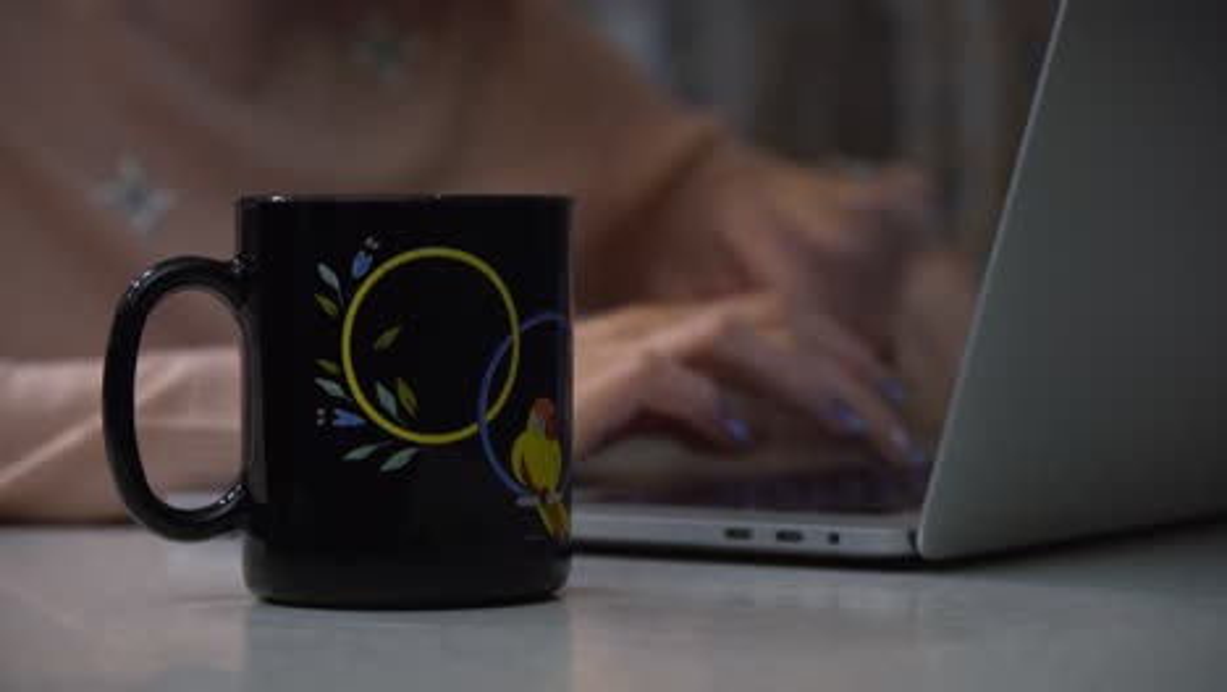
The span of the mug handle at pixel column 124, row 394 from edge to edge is 4 cm.
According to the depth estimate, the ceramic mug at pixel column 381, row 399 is 77 cm from the camera.
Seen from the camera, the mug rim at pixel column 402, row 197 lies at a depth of 77 cm.
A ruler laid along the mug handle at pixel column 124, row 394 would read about 7 cm.
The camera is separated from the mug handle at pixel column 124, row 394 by 78 cm.
